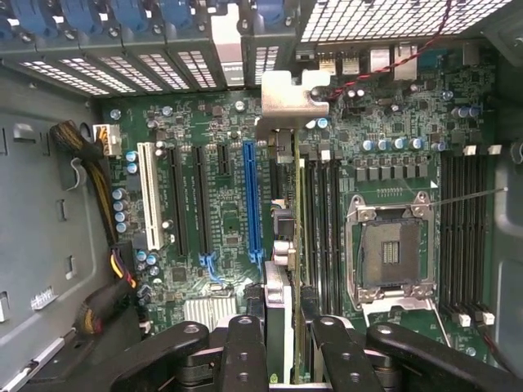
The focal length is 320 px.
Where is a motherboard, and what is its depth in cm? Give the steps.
Location: (202, 188)
Edges: (113, 191), (491, 208)
Span in pixels = √((491 - 113)² + (208 - 191)²) = 378 px
Real span ≈ 31.8 cm
Depth = focal length · real span / span in pixels = 320 · 31.8 / 378 = 26.9 cm
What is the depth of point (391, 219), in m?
0.27
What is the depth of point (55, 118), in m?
0.21
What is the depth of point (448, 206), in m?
0.27
